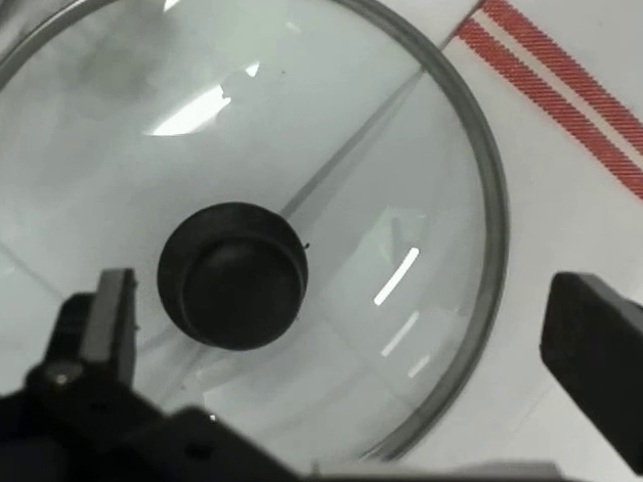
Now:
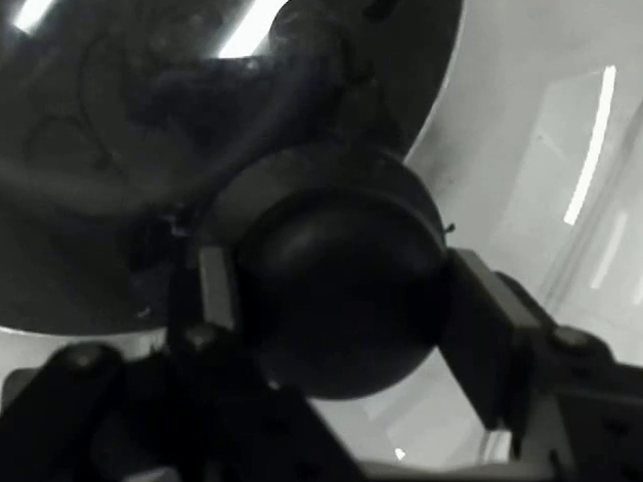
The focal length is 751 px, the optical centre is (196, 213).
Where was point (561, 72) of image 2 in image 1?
[330, 0]
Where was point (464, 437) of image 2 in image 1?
hidden
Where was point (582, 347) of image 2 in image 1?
on the gripper
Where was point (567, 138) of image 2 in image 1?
[318, 82]
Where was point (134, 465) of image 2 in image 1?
on the gripper
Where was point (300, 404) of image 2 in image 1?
on the gripper
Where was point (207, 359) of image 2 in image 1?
on the gripper
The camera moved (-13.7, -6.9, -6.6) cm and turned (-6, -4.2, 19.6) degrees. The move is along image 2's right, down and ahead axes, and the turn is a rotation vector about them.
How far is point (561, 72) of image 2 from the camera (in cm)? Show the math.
In image 1: (330, 0)
Lens distortion: small
Without the rotation = (330, 0) rotated by (6, 4.2, -19.6) degrees = (295, -134)
Disparity in x = 295 - 561 = -266 px
Pixels from centre = 295 - 196 = 99 px
Depth = (focal length * move right - pixels from centre * move ahead) / disparity = (751 * (-13.7) - 99 * (-6.6)) / (-266) = (-10288.7 - (-653.4)) / (-266) = -9635.3 / (-266) = 36.2 cm
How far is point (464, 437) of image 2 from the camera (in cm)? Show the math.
In image 1: hidden, so can't triangulate
Estimated depth ~ 41.9 cm
